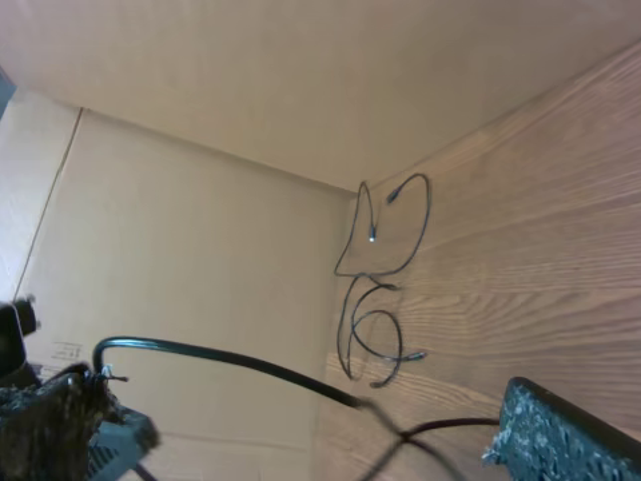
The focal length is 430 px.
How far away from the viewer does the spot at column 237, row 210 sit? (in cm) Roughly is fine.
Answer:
Somewhere near 101 centimeters.
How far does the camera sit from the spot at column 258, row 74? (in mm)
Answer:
628 millimeters from the camera.
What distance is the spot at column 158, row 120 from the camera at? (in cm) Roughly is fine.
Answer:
It's about 84 centimeters away.
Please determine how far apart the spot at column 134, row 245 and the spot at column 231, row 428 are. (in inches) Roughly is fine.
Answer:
About 18 inches, straight-line.
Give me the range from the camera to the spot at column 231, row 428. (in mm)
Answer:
About 932 millimeters from the camera.
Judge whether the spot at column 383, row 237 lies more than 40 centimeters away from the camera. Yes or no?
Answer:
Yes
